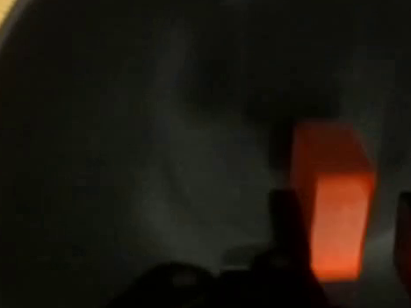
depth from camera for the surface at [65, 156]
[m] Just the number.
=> 0.163
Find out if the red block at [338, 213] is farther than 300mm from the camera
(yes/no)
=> no
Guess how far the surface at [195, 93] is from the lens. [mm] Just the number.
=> 185
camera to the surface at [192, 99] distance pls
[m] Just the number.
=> 0.186
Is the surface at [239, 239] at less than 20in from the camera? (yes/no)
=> yes
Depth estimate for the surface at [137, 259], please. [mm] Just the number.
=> 194
